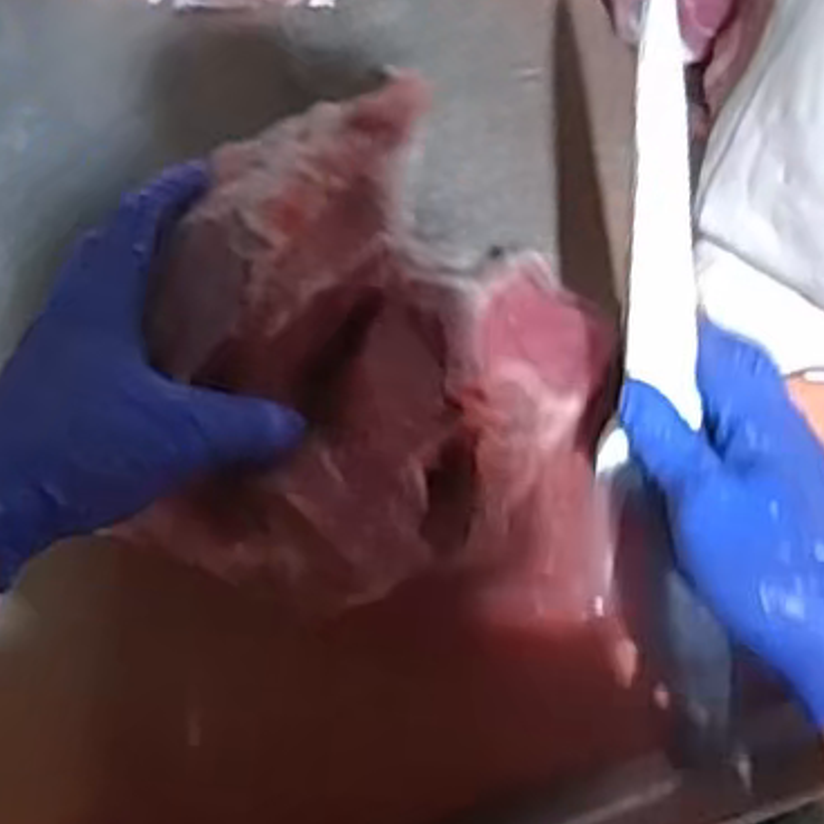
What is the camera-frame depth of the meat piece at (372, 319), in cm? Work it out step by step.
Edge pixels: (383, 80), (379, 600)
Actual span across the line of sight ~ 21.0 cm
Apparent span = sqrt((383 - 379)**2 + (600 - 80)**2) = 520 px
Focal length ~ 1360 px
Distance from the camera = focal length * actual span / apparent span = 1360 * 21.0 / 520 = 54.9 cm
